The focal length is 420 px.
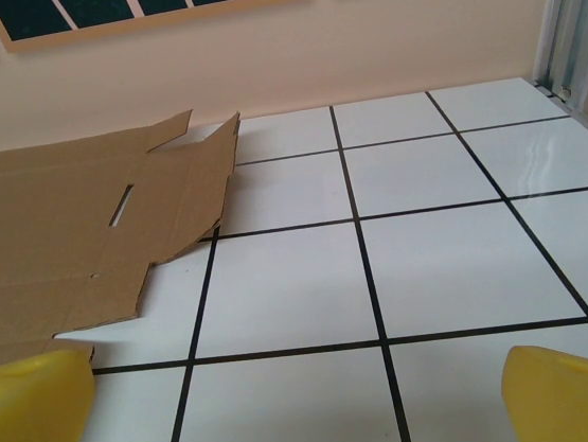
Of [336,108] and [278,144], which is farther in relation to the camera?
[336,108]

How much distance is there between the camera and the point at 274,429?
18.3cm

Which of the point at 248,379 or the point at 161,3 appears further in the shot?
the point at 161,3

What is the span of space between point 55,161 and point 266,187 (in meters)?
0.260

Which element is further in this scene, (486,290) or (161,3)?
(161,3)

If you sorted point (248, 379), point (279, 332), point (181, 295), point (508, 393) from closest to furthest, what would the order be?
1. point (508, 393)
2. point (248, 379)
3. point (279, 332)
4. point (181, 295)

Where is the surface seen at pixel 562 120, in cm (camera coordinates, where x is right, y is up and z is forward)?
(22.3, 8.4, 34.8)

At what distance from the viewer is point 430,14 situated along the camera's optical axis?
1.401 ft

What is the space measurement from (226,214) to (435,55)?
298 millimetres

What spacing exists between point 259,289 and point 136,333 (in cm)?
7.4

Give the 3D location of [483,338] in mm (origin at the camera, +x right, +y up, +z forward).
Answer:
(91, -56, 202)

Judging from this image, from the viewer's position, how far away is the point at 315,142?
0.385 meters

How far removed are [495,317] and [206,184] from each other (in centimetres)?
22.5

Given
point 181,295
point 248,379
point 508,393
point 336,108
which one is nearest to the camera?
point 508,393

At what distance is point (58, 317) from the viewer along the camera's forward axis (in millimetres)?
257

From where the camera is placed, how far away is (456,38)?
0.440m

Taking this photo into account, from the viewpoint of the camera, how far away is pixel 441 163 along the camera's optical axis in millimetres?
326

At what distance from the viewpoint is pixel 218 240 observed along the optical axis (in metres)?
0.293

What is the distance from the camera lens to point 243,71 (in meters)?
0.456

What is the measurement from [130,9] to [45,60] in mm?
116

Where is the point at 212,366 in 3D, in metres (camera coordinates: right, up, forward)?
(-0.042, -0.074, 0.213)

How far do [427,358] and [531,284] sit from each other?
0.243 ft

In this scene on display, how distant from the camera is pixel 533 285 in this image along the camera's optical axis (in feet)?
0.727
